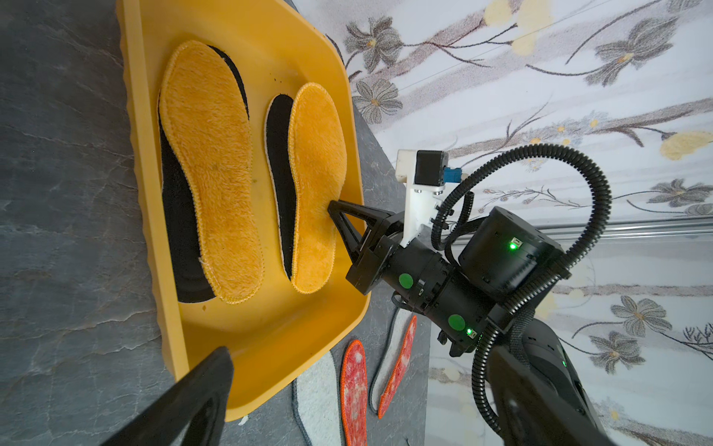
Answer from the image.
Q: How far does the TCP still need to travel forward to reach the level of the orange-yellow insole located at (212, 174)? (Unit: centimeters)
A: 15.1 cm.
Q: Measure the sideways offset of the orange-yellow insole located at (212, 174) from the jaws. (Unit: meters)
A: Left 0.133 m.
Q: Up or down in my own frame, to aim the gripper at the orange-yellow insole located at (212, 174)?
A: Up.
